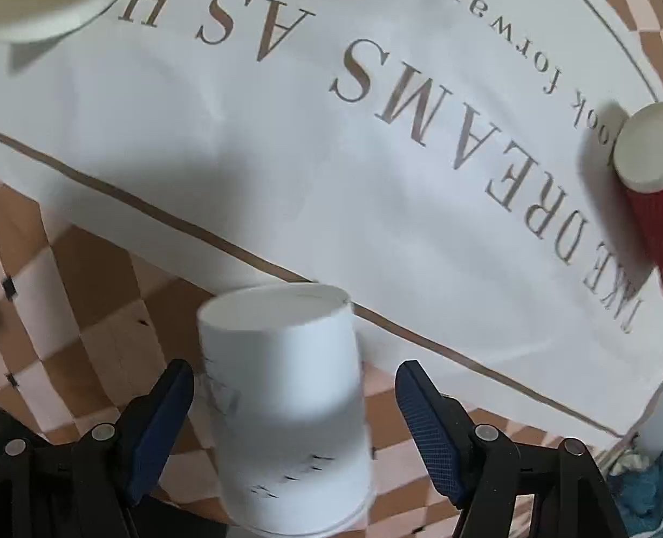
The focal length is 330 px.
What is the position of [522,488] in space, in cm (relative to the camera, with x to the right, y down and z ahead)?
(5.1, 5.5, 6.1)

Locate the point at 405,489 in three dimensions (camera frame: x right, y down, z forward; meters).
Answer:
(0.070, 0.189, 0.238)

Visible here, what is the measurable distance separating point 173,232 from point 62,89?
10.8 centimetres

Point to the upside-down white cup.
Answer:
(286, 408)

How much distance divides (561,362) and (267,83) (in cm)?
27.2

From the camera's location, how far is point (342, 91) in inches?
5.38

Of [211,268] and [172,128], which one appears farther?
[211,268]

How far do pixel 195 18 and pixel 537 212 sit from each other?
20.7 centimetres

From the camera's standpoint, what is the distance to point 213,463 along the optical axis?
20.7 cm

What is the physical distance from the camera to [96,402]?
181mm

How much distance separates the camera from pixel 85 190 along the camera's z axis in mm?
136

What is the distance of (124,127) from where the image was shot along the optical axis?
5.09 inches

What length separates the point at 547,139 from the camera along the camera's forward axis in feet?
0.497

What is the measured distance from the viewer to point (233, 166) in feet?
0.470

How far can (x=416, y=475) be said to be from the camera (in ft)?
0.761

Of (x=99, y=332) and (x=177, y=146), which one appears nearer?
(x=177, y=146)

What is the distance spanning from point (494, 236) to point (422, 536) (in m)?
0.348
